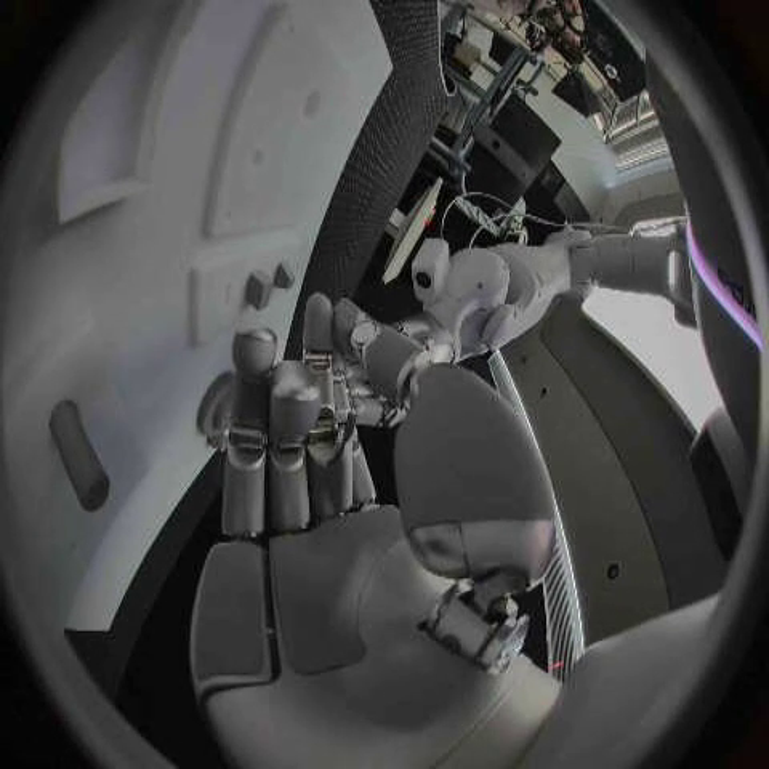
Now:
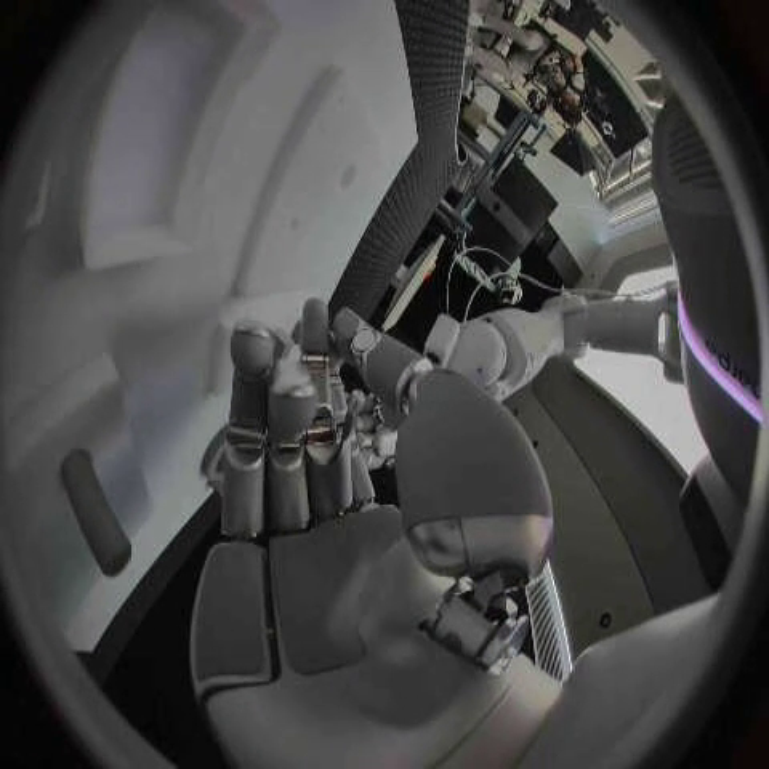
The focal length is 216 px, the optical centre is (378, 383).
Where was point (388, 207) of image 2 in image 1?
[369, 141]
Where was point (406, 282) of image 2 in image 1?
[404, 231]
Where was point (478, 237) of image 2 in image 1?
[477, 178]
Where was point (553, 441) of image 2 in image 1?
[562, 388]
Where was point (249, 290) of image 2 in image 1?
[221, 232]
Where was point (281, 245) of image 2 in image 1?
[248, 182]
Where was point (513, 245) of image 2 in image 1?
[516, 185]
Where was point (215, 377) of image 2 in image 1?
[196, 324]
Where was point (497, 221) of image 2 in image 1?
[497, 160]
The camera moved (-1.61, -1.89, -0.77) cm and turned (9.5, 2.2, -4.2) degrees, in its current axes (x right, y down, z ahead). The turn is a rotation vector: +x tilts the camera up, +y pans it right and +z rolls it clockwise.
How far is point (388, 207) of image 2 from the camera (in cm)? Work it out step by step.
In image 1: (369, 141)
Lens distortion: too large to triangulate
Depth by eye ≈ 24.7 cm
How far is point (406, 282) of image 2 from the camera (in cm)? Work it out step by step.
In image 1: (404, 231)
Lens distortion: too large to triangulate
Depth by eye ≈ 119.9 cm
